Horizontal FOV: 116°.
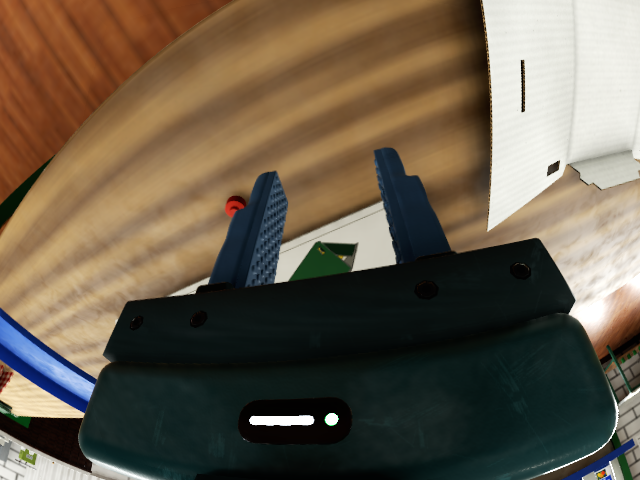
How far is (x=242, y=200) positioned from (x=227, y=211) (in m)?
0.016

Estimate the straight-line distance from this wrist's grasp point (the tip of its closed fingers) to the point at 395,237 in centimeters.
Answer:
6.5

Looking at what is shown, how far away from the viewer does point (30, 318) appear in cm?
38.0

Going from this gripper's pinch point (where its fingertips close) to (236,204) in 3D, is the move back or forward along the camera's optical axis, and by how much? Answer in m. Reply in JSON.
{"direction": "forward", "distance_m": 0.114}

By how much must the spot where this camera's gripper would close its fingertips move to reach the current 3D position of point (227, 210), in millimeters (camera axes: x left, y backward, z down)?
(85, -117, 4)

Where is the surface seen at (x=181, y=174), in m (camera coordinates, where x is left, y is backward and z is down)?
(0.120, -0.251, -0.057)

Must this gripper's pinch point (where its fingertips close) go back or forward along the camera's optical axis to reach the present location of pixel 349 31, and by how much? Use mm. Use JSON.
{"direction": "forward", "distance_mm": 38}

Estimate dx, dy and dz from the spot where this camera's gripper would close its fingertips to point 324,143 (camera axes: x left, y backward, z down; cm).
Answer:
(0.1, -9.4, -4.7)

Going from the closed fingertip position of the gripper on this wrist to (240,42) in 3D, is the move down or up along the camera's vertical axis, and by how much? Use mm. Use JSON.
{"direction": "up", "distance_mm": 109}

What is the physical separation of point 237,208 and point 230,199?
11 millimetres

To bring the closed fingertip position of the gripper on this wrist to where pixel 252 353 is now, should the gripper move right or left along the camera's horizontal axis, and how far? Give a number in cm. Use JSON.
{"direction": "left", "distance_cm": 1.7}

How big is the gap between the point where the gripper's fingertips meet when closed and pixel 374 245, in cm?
13.1

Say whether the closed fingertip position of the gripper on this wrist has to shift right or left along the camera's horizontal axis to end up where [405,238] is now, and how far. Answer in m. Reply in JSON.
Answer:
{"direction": "right", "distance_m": 0.021}

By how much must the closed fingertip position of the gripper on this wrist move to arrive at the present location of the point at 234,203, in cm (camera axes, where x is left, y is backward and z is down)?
(7.8, -11.3, -0.1)

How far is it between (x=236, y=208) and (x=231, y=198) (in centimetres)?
1.1

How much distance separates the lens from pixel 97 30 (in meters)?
0.746

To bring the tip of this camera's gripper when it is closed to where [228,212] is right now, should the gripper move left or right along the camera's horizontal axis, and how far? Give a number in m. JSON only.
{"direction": "left", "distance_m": 0.084}

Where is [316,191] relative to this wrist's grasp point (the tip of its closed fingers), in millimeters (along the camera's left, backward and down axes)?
(7, -123, -12)

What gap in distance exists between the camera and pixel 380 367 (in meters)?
0.049

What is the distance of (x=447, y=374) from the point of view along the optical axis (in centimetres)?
4.4
